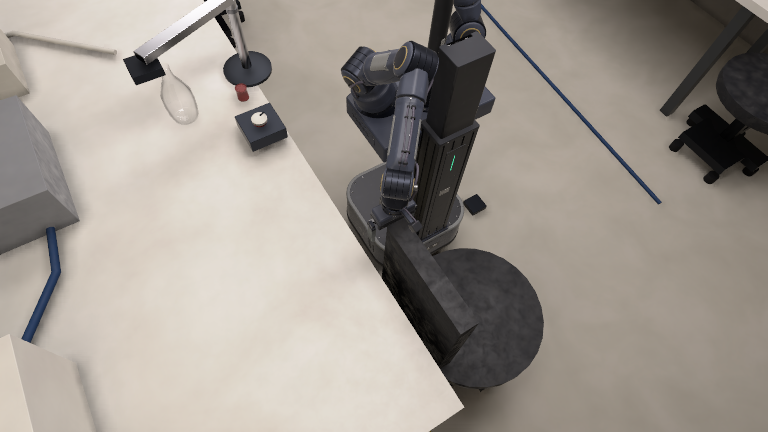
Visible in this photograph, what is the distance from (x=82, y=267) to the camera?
140.4 centimetres

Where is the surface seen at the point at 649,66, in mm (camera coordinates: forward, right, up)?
(3159, 1749, 985)

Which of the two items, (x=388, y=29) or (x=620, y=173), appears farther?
(x=388, y=29)

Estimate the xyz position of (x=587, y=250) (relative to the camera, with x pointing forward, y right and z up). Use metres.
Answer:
(2.466, 1.047, -0.177)

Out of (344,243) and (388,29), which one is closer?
(344,243)

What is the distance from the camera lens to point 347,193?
2276 mm

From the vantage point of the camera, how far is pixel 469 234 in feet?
8.14

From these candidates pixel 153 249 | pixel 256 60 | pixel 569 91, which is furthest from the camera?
pixel 569 91

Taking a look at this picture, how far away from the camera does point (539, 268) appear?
7.887 feet

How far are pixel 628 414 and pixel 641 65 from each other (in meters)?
2.24

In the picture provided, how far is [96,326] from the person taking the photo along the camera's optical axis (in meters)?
1.32

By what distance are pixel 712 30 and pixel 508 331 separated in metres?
3.03

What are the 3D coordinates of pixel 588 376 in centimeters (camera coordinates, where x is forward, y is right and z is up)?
(215.3, 91.8, -72.1)

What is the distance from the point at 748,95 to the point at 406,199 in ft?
7.16

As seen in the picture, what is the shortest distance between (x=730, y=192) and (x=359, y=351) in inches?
97.71

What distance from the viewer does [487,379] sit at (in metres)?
1.63

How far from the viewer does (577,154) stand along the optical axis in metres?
2.77

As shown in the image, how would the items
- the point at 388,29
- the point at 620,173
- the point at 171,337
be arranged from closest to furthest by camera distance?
the point at 171,337
the point at 620,173
the point at 388,29

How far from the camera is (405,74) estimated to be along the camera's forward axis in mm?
1158

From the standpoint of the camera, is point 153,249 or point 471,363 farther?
point 471,363

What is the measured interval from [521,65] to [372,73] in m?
2.08

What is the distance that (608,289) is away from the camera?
2.37m

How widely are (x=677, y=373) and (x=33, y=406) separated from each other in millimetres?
2396
